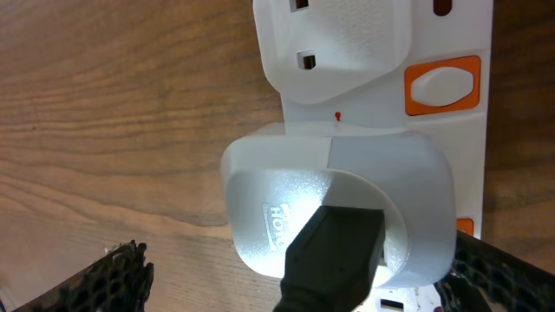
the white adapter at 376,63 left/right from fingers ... Right: 30 mm
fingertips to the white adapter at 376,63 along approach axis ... 15 mm
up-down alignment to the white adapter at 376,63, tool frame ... Up: 61 mm
